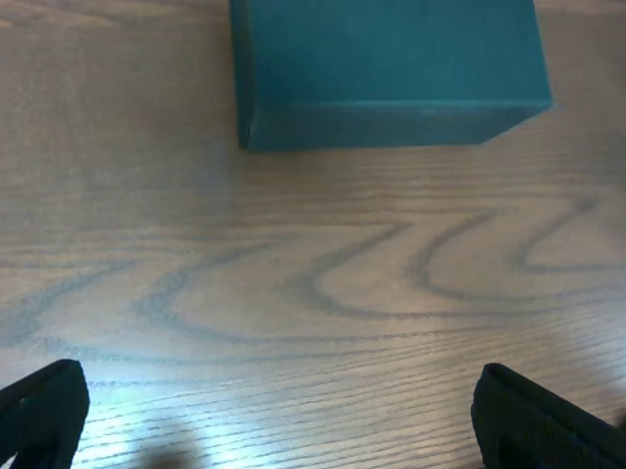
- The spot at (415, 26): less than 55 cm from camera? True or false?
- True
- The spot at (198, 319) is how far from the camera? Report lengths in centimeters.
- I'd say 30.2 cm.
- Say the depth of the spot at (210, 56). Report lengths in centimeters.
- Its depth is about 32.7 cm.
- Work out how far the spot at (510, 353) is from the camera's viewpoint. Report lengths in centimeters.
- Its depth is about 36.7 cm.
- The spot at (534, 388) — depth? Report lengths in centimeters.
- That's 8.2 cm.
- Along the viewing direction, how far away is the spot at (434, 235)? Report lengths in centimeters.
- Close to 36.1 cm.
